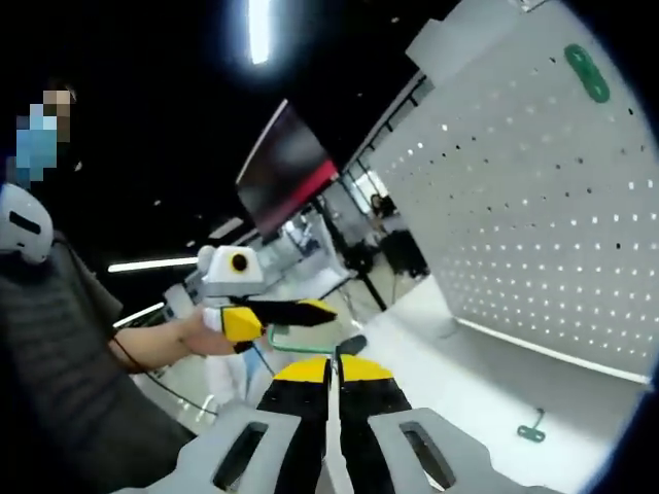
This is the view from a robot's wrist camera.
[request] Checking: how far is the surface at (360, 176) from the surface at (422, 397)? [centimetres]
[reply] 584.9
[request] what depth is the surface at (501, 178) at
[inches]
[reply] 6.3
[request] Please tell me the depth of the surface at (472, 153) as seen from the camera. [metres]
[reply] 0.177
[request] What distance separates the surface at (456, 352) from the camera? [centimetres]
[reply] 32.2
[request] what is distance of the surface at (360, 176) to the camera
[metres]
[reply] 5.602
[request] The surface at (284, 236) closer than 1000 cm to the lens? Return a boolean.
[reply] True
